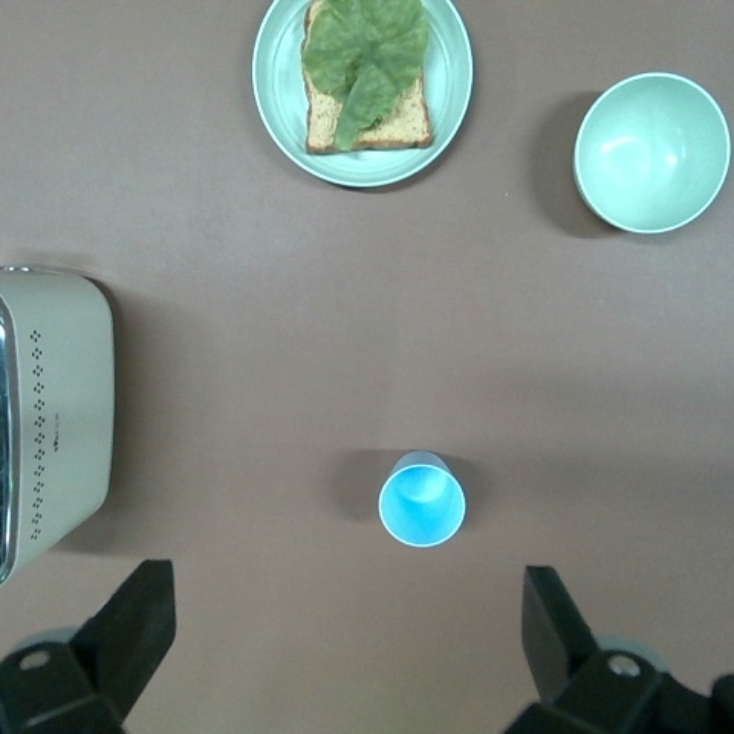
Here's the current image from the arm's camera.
Input: How far left or right should I steer the arm to line up with the light-blue cup @ column 421, row 497? No need to be exact.
Output: 4 cm to the right.
Input: Tell me the along-axis distance from the gripper's tips to the light-blue cup @ column 421, row 497. No need to be exact.
Output: 43 cm from the fingertips.
